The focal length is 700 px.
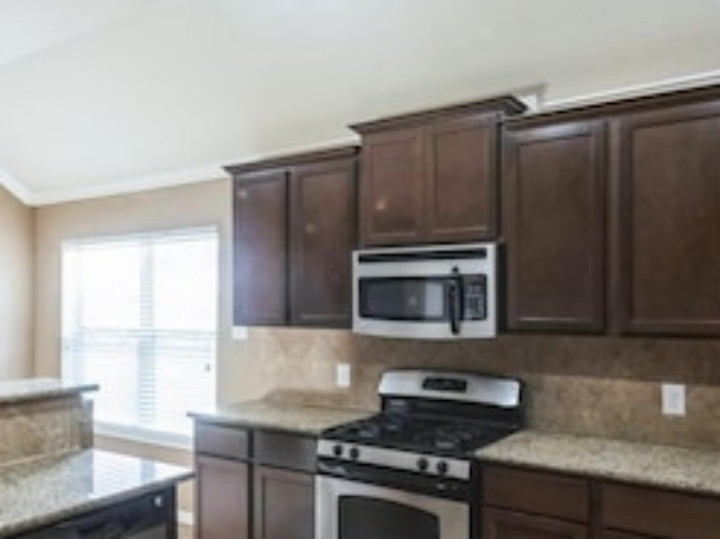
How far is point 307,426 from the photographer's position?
3.53 meters

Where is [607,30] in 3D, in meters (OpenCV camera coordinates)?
(1.04, -1.00, 3.13)

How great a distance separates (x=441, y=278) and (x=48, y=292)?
395cm

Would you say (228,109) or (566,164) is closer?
(566,164)

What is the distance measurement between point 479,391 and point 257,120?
210 centimetres

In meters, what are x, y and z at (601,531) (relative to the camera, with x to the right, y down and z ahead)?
(0.92, 1.01, 2.66)

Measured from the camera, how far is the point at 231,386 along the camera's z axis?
184 inches

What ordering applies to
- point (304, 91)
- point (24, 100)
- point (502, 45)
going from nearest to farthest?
point (502, 45) → point (304, 91) → point (24, 100)

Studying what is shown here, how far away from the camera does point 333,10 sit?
341 centimetres

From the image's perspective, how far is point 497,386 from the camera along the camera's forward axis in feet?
11.5

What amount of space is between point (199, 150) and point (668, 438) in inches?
130

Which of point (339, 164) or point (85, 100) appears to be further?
point (85, 100)

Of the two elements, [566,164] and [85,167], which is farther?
[85,167]

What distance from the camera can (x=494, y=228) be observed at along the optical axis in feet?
10.8

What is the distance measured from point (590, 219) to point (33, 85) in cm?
363

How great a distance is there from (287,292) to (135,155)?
1803 millimetres

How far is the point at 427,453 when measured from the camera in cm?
301

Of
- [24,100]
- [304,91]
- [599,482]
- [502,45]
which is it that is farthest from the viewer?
[24,100]

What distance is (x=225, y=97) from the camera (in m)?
4.19

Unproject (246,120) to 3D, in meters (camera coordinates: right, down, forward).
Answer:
(-0.71, -0.89, 4.33)

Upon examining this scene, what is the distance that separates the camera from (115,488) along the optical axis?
7.39ft

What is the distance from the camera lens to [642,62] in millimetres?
3220

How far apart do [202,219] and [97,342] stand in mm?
1504
